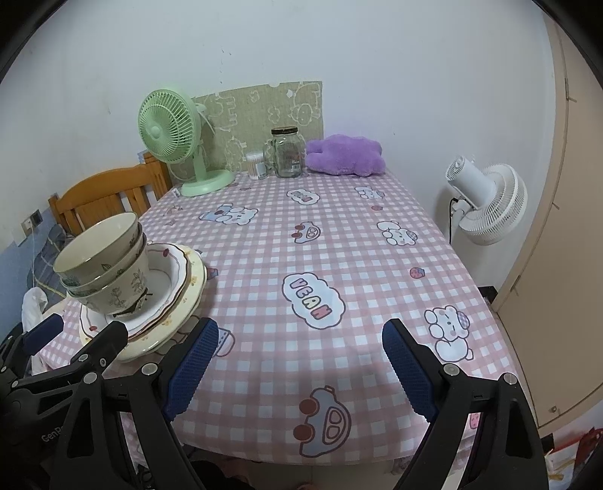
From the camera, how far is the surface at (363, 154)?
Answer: ~0.576 m.
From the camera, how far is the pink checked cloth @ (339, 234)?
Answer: ~0.384 m.
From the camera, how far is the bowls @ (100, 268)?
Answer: ~0.161 m.
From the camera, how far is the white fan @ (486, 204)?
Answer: ~0.510 m.
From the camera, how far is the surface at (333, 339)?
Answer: ~0.231 m.
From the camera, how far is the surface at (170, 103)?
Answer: ~0.389 m.
